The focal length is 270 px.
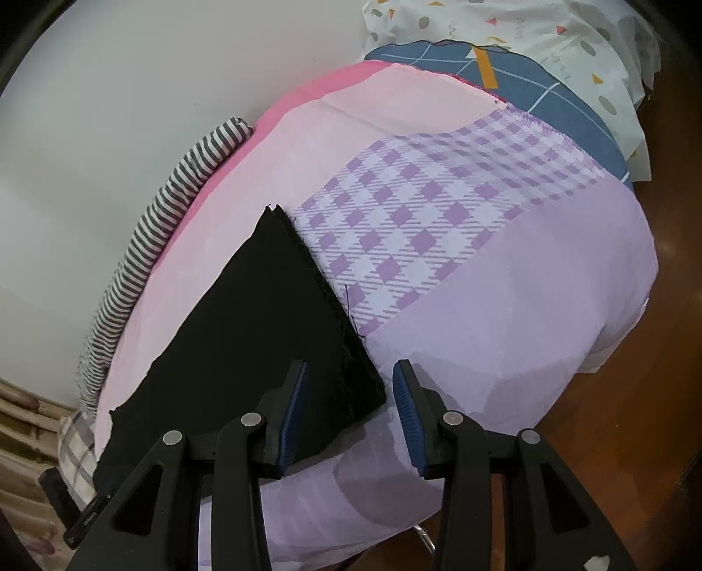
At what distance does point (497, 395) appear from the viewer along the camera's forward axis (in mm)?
98

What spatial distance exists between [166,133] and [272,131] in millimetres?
300

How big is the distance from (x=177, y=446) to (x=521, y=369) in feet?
0.433

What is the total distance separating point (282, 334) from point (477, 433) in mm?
131

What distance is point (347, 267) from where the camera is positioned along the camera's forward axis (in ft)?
0.550

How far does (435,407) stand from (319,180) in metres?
0.207

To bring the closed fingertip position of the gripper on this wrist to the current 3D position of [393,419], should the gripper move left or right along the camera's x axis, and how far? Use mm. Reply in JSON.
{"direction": "right", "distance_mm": 20}

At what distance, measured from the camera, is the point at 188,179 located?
16.22 inches

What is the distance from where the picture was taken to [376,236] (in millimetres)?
164

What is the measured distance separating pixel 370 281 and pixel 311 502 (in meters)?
0.134

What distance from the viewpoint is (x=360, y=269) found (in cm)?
16.1

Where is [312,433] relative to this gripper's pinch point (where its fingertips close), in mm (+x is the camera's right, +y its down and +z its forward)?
(-20, 34, -4)

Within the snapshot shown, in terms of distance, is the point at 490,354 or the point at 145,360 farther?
the point at 145,360

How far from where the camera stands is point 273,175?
28.2 centimetres

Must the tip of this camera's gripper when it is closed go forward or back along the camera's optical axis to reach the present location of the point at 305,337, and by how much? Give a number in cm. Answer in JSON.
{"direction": "forward", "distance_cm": 2.7}

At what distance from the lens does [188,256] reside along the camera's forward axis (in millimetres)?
346

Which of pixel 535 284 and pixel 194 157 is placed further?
pixel 194 157

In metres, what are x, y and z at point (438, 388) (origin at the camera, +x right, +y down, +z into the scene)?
(0.040, 0.042, 0.113)

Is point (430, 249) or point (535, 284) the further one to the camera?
point (430, 249)

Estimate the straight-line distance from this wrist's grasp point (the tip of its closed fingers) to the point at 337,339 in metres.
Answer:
0.021

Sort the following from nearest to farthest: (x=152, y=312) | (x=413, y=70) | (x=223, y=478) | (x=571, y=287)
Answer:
(x=223, y=478) < (x=571, y=287) < (x=413, y=70) < (x=152, y=312)

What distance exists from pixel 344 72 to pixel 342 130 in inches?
11.24

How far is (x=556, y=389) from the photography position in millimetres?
85

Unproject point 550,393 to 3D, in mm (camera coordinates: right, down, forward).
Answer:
(86, 41, 86)

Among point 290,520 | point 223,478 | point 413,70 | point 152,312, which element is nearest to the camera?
point 223,478

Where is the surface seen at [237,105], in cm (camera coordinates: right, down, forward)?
(-24.6, -42.1, 44.6)

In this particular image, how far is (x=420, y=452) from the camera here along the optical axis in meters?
0.067
